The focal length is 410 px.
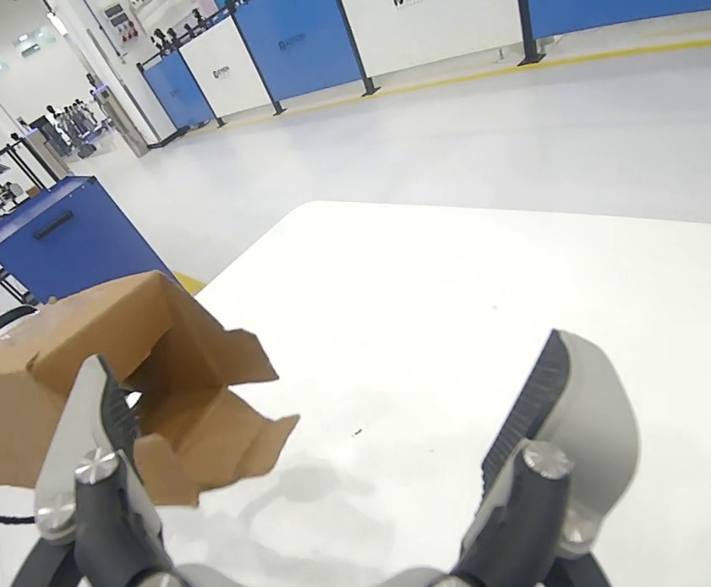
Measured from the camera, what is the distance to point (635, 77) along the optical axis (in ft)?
7.567

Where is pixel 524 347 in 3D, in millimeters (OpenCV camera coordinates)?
(172, 52, 425)

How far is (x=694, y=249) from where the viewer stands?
451 mm

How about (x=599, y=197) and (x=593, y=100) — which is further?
(x=593, y=100)

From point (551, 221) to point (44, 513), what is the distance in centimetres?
60.3

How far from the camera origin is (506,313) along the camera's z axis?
466 millimetres

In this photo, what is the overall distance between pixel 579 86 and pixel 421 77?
1.623 m

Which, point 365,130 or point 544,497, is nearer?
point 544,497

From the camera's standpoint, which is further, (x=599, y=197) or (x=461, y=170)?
(x=461, y=170)

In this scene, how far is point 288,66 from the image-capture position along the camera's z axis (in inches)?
166.08

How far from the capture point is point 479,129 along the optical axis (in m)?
2.490

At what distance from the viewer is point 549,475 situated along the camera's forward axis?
0.071 m

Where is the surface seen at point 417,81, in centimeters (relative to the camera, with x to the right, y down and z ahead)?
(55.0, -182.4, 368.6)

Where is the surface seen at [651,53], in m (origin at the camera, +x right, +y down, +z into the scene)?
(1.649, -1.336, 2.462)

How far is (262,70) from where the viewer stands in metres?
4.420

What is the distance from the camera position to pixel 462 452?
0.357 m

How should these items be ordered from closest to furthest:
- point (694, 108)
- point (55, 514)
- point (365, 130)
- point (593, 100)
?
point (55, 514), point (694, 108), point (593, 100), point (365, 130)

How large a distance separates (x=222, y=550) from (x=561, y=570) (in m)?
0.364

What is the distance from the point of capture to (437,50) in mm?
3357

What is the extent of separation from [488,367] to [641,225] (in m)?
0.257

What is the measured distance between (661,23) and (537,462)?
3487 mm

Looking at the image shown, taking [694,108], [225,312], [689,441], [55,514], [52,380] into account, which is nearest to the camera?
[55,514]

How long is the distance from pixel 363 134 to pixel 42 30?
5155 millimetres
